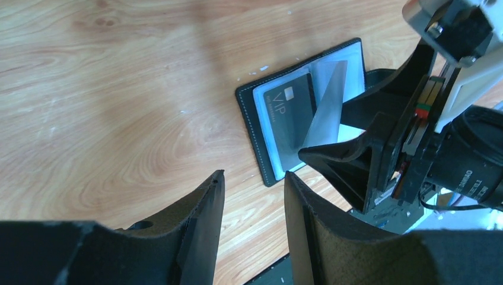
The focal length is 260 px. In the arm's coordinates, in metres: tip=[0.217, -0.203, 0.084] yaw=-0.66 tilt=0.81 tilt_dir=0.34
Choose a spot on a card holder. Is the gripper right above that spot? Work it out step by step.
Card holder: at (313, 69)
Going straight down, the gripper lands at: (207, 146)
Error right in the picture ≈ 0.105 m
Error up in the picture ≈ 0.066 m
Picture right, in the arm's axes = (cos(yaw), sin(yaw)) = (cos(-0.66), sin(-0.66)) = (0.790, -0.613)
Picture up, in the arm's axes = (-sin(yaw), cos(yaw)) = (0.613, 0.790)
Move = error right * picture right + error up * picture up = 0.105 * (0.790, -0.613) + 0.066 * (0.613, 0.790) = (0.123, -0.012) m
Goal = tip + move = (0.217, -0.203) + (0.123, -0.012) = (0.340, -0.215) m
Distance to move = sqrt(0.123^2 + (-0.012)^2) = 0.124 m
Lined up (within 0.02 m)? 0.124 >= 0.02, so no
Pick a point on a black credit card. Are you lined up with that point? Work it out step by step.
Black credit card: at (290, 102)
Going straight down, the gripper lands at: (207, 146)
Error right in the picture ≈ 0.079 m
Error up in the picture ≈ 0.035 m
Picture right, in the arm's axes = (cos(yaw), sin(yaw)) = (cos(-0.66), sin(-0.66)) = (0.790, -0.613)
Picture up, in the arm's axes = (-sin(yaw), cos(yaw)) = (0.613, 0.790)
Move = error right * picture right + error up * picture up = 0.079 * (0.790, -0.613) + 0.035 * (0.613, 0.790) = (0.084, -0.021) m
Goal = tip + move = (0.217, -0.203) + (0.084, -0.021) = (0.301, -0.224) m
Distance to move = sqrt(0.084^2 + (-0.021)^2) = 0.087 m
Lined up (within 0.02 m)? 0.087 >= 0.02, so no
